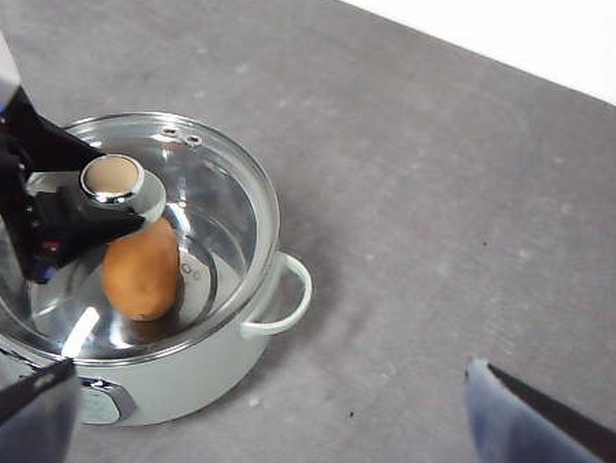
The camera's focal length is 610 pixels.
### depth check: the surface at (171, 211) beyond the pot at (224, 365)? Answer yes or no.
Yes.

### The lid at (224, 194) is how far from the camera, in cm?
Roughly 52.3 cm.

